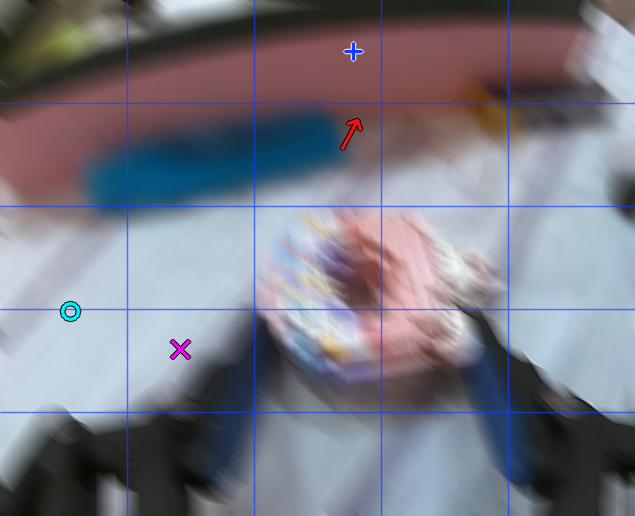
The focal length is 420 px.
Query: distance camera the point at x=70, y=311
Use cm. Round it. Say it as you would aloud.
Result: Thirteen centimetres.
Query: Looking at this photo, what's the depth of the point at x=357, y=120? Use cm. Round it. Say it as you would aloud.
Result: Seventeen centimetres.
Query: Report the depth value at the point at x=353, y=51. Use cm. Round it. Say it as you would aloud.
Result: Fourteen centimetres.
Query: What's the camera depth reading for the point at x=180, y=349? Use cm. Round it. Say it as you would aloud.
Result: Twelve centimetres.
